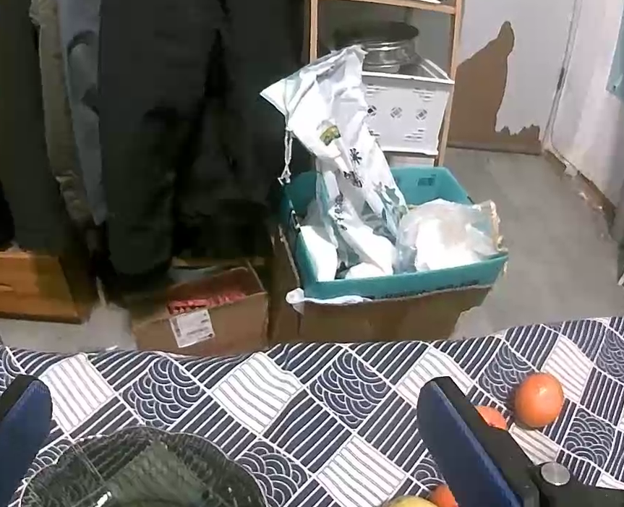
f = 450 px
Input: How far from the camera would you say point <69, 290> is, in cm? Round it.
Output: I'd estimate 83 cm.
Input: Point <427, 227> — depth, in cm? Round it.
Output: I'd estimate 71 cm.
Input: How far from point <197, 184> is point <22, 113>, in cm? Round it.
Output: Close to 30 cm.
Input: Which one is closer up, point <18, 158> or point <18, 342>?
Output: I'd say point <18, 158>.
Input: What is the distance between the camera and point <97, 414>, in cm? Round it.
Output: It's about 41 cm away.
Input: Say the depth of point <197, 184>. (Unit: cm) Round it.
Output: The camera is 70 cm from point <197, 184>.
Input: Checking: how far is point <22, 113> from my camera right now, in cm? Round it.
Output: That's 51 cm.
